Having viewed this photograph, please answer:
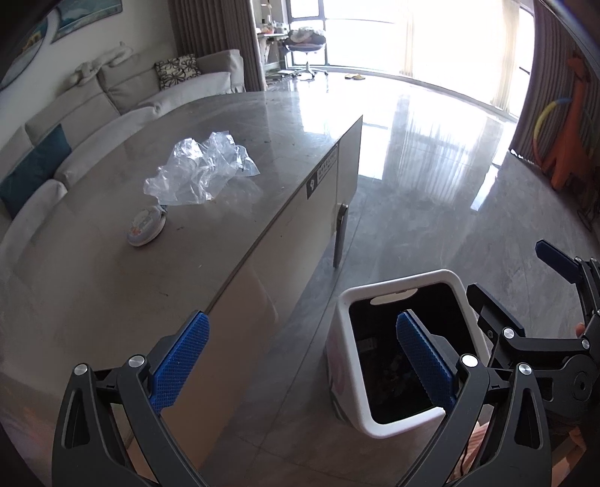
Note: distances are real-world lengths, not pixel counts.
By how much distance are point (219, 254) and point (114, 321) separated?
0.13 m

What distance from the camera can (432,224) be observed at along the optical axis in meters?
0.74

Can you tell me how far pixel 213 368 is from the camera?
0.20m

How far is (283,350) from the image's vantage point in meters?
0.53

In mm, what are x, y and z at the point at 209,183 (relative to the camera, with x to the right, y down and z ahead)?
(-104, -77, 243)

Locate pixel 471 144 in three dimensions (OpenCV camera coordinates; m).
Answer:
(1.236, -0.767, 1.190)

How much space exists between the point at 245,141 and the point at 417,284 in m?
0.35

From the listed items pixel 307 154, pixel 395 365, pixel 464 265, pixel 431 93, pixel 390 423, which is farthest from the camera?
pixel 431 93

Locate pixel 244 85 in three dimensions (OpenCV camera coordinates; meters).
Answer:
(-0.533, -1.570, 1.737)

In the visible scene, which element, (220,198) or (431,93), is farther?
(431,93)

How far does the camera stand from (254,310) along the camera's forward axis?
25.6 centimetres

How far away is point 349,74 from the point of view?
2505mm

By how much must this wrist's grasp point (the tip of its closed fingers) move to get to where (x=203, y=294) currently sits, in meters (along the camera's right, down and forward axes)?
(-0.080, 0.001, 0.046)

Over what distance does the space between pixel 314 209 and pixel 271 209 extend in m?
0.12

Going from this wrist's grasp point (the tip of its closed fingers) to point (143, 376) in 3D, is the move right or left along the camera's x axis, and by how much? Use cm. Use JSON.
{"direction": "left", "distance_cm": 5.5}

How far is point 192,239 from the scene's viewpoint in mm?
215

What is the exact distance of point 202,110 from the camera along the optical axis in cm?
52.8

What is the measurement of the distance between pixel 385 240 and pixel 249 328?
0.58 metres

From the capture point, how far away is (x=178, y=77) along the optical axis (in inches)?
51.92

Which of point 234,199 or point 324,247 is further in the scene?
point 324,247

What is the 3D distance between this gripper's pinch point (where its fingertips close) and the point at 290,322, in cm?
47.1

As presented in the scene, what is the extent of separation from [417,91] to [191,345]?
318.7 centimetres

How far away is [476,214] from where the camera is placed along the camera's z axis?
0.76m

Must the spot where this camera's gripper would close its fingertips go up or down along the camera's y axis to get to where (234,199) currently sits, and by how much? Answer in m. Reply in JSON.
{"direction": "up", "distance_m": 0.093}

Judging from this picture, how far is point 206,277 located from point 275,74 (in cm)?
342.6

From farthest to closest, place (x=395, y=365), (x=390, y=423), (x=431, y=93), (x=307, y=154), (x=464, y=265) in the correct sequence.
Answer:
(x=431, y=93) > (x=464, y=265) > (x=395, y=365) > (x=307, y=154) > (x=390, y=423)

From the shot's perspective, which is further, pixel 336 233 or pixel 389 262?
pixel 389 262
